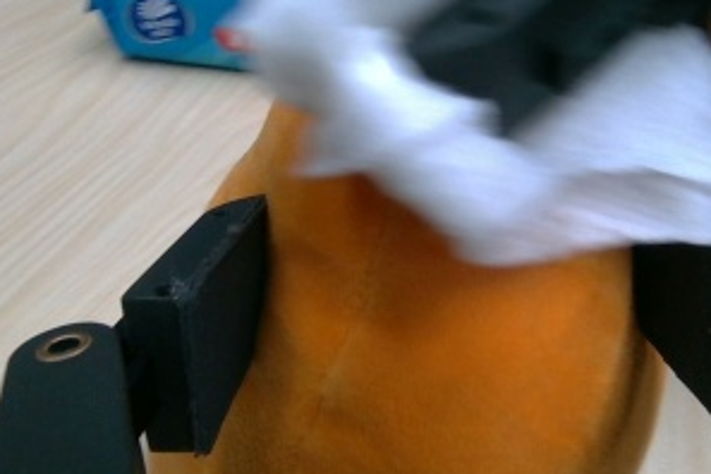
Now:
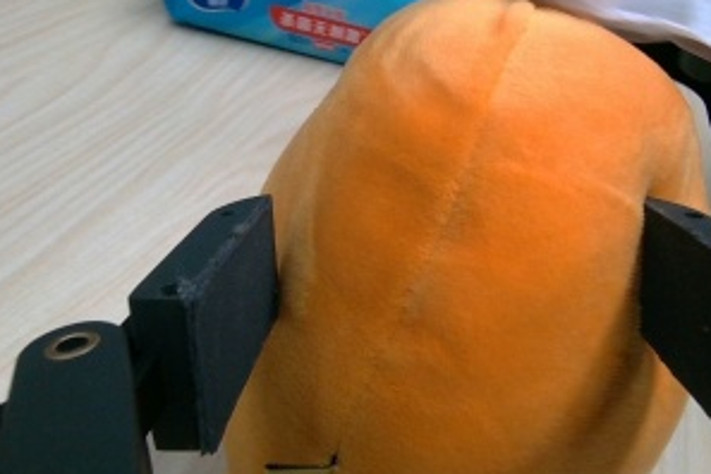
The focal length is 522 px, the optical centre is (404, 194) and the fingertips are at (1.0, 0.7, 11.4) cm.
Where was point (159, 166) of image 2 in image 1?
[107, 214]
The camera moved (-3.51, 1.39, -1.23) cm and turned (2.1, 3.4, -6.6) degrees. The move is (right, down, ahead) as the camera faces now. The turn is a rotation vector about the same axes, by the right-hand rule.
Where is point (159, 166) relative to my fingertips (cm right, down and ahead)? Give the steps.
In image 1: (107, 214)
Lens distortion: small
With the camera's turn undone = (107, 214) rotated by (-2.1, -3.4, 6.6) degrees = (63, 197)
Shift in x = 63 − 159 = -96 px
Pixels from centre = 63 − 404 = -341 px
Depth = (focal length × move right − pixels from centre × move ahead) / shift = (522 × (-3.51) − (-341) × (-1.23)) / (-96) = (-1832.22 − 419.43) / (-96) = -2251.65 / (-96) = 23.5 cm
Right of the camera = (x − centre x) × depth / focal length = (159 − 404) × 23.5 / 522 = -11.0 cm
Down from the camera = (y − centre y) × depth / focal length = (166 − 194) × 23.5 / 522 = -1.3 cm
Offset = (right, down, depth) − fingertips = (-11.0, -1.3, 23.5) − (1.0, 0.7, 11.4) = (-12.0, -2.0, 12.1) cm
If I closed now, would that point be between the fingertips? no
